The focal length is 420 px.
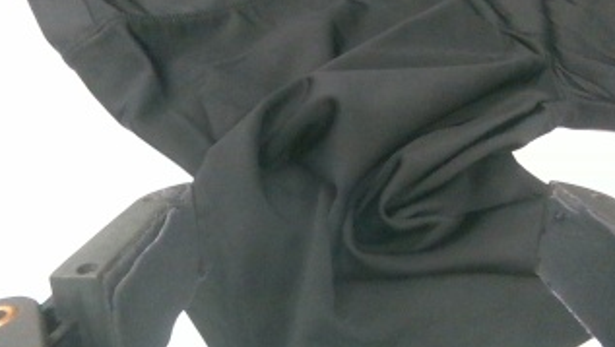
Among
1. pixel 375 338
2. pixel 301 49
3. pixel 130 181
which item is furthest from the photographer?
pixel 301 49

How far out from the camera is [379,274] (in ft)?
0.516

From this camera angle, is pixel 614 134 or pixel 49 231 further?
pixel 614 134

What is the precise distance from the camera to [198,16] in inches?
8.27

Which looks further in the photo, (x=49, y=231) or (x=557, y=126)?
(x=557, y=126)

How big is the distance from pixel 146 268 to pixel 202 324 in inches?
2.87

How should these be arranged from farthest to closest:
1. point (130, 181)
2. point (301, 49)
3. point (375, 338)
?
point (301, 49)
point (130, 181)
point (375, 338)

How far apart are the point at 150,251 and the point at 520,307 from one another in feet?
0.441

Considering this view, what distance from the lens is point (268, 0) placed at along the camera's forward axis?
0.219 metres

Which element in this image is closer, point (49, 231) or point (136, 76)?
point (49, 231)

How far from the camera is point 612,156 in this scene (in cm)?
19.3

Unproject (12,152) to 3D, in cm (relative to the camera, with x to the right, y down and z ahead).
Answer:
(-12.2, -0.9, 17.7)

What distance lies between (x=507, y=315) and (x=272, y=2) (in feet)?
0.593

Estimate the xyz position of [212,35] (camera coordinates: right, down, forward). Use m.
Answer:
(-0.046, -0.068, 0.209)

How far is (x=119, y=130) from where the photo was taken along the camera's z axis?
186 millimetres

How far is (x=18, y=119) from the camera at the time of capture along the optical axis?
18.6cm

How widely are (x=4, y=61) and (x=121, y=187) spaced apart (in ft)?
0.313

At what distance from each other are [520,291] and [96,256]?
5.75 inches

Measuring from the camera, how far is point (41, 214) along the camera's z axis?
0.164 metres

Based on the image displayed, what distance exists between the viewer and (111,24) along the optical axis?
19.8 centimetres

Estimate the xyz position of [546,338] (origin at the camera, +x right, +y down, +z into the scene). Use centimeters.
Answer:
(8.5, 5.9, 14.4)

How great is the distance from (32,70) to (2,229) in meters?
0.082

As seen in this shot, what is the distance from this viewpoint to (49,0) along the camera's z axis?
208mm
